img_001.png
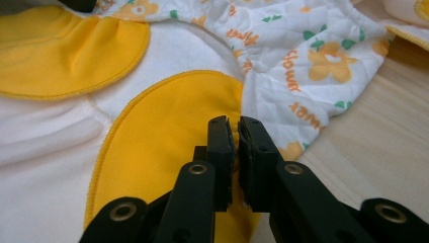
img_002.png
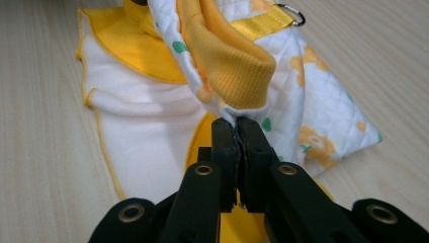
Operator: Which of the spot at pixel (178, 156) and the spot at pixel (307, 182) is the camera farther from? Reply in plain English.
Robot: That's the spot at pixel (178, 156).
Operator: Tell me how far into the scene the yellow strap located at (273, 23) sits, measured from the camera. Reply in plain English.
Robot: 13.7 cm, roughly.
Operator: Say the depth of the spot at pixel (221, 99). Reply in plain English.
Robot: I'd estimate 10.2 cm.
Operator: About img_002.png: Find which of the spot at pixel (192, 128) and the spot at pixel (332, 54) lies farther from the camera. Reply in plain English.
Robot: The spot at pixel (332, 54) lies farther out.
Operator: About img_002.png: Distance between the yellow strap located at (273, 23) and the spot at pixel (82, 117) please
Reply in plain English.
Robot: approx 15.5 cm
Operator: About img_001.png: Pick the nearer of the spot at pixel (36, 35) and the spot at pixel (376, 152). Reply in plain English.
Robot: The spot at pixel (376, 152) is in front.
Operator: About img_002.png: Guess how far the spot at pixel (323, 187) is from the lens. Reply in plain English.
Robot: 14.6 cm, roughly.
